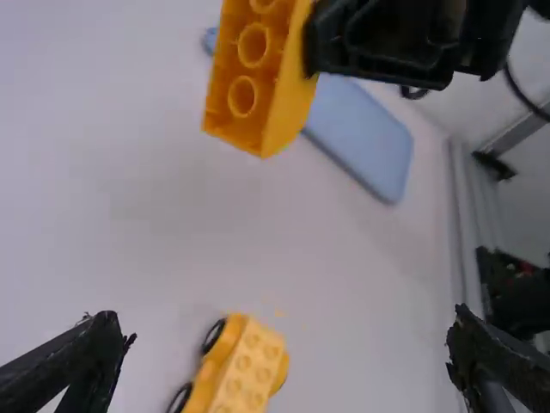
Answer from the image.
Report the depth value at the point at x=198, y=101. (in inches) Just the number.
15.8
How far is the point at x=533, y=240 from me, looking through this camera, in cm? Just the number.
71.3
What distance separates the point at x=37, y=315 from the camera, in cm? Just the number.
20.3
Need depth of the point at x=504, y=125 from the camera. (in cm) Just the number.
76.3
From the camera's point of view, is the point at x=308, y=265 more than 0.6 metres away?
No
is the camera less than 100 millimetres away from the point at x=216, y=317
No
